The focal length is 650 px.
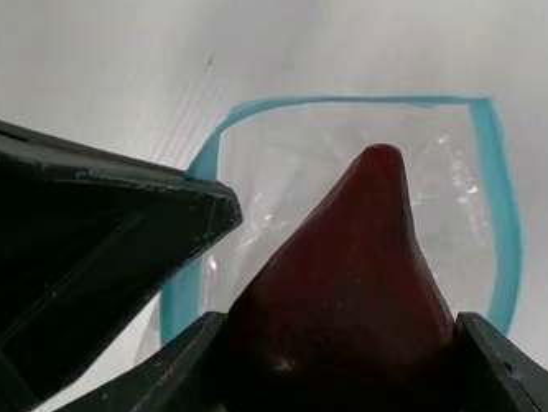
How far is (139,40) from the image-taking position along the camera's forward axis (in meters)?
0.356

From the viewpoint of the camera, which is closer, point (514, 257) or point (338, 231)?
point (338, 231)

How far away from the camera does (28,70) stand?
37.4 centimetres

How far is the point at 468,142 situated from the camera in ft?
0.999

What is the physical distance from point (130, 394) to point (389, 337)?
4.4 centimetres

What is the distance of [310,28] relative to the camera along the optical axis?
32.9 centimetres

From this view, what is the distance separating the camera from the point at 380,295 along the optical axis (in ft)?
0.368

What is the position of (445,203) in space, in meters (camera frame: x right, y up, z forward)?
(0.083, 0.001, 0.307)

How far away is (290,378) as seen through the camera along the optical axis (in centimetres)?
11.2

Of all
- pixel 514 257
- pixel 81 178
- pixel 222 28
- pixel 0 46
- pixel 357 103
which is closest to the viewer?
pixel 81 178

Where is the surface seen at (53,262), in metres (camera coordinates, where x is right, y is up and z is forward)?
(-0.054, -0.014, 0.168)

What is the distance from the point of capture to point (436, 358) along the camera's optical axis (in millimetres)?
112

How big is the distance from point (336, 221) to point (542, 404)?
0.161 ft

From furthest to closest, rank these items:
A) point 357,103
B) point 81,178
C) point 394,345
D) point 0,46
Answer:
point 0,46 > point 357,103 > point 81,178 > point 394,345

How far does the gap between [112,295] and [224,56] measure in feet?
0.617

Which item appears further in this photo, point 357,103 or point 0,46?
point 0,46

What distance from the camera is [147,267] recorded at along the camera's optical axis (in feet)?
0.620

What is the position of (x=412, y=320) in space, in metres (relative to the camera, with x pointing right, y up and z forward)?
(0.024, -0.020, 0.111)

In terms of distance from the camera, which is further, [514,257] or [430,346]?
[514,257]

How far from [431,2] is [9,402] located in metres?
0.254

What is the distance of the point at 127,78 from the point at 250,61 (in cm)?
6.8

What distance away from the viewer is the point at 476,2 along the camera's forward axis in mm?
306
